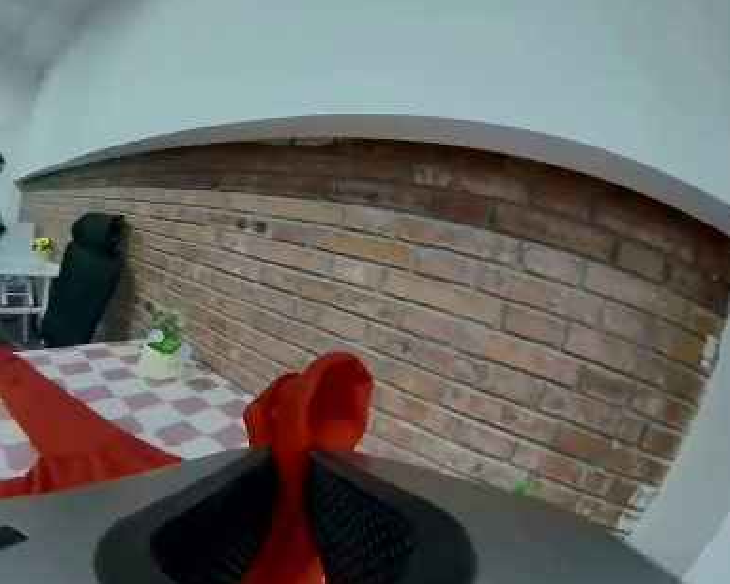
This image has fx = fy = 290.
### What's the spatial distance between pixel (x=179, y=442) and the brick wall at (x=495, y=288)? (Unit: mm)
663 millimetres.

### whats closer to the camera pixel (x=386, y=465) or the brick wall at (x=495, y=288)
Pixel (x=386, y=465).

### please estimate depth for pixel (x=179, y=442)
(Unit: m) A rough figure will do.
0.42 metres.

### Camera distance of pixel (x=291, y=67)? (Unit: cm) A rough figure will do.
53 centimetres.

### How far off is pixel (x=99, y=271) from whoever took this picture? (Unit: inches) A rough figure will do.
32 inches.

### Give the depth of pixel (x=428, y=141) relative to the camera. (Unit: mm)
536 millimetres.

